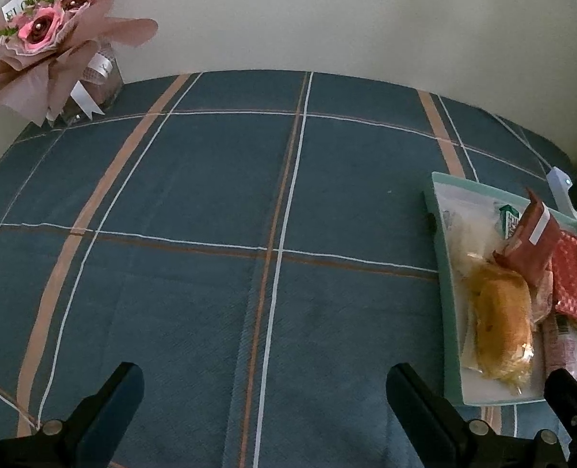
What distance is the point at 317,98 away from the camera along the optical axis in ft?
1.361

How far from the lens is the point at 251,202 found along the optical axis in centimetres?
29.2

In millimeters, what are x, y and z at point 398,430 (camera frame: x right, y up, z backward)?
(86, -141, -171)

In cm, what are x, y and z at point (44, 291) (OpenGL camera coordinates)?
(-25.9, -5.0, -22.9)

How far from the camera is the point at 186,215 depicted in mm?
283

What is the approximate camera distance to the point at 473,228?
0.744 feet

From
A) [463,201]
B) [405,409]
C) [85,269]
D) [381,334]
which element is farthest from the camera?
[463,201]

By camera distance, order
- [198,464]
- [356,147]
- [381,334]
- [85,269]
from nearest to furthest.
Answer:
[198,464] → [381,334] → [85,269] → [356,147]

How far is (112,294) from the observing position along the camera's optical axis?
0.231 m

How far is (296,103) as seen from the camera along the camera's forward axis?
0.404m

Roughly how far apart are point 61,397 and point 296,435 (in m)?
0.209

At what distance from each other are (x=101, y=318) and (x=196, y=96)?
0.368 metres

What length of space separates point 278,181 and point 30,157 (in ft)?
1.560

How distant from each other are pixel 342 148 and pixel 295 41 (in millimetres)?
254

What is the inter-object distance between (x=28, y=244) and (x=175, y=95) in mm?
327

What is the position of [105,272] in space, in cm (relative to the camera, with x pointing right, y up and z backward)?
(-17.8, -3.2, -24.4)

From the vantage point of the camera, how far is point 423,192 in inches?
12.16

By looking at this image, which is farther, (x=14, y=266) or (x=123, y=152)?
(x=123, y=152)

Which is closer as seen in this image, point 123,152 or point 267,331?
point 267,331

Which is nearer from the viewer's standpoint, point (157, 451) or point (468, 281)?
point (157, 451)

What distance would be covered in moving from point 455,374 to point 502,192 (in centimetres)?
22.9

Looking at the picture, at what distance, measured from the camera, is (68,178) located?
32.8 centimetres

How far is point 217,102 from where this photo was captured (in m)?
0.411
